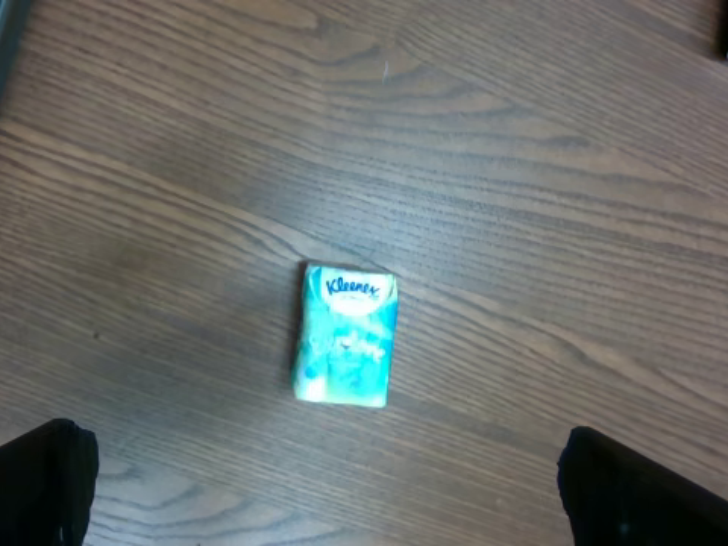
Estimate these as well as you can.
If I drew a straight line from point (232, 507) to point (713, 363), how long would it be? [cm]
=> 33.1
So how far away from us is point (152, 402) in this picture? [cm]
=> 27.6
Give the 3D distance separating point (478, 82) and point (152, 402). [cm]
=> 27.3
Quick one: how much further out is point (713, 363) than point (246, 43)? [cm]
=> 7.5
